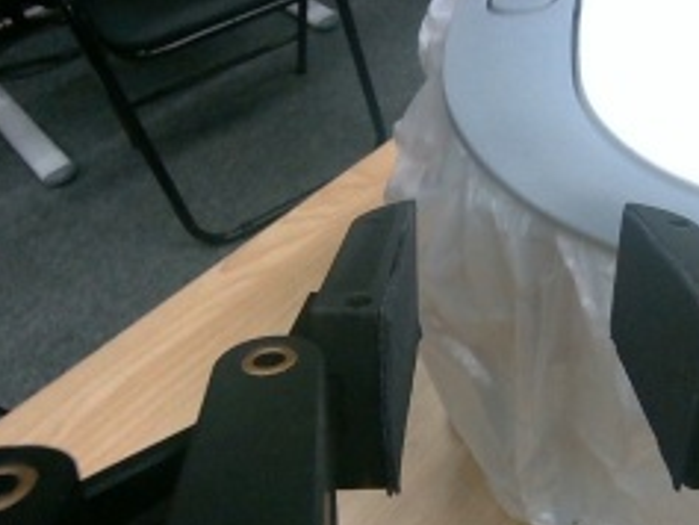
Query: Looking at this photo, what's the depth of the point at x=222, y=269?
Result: That's 18.2 in.
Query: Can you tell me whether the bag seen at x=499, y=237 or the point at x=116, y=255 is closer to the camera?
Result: The bag seen at x=499, y=237, by the look of it.
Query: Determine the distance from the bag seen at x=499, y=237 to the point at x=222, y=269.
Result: ~12.9 in
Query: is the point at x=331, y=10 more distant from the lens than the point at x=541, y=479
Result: Yep
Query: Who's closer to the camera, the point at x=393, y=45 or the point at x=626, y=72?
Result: The point at x=626, y=72 is closer to the camera.
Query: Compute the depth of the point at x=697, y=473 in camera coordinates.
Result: I'd estimate 2.9 in.
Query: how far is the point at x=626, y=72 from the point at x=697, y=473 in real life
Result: I'd say 4.1 in.
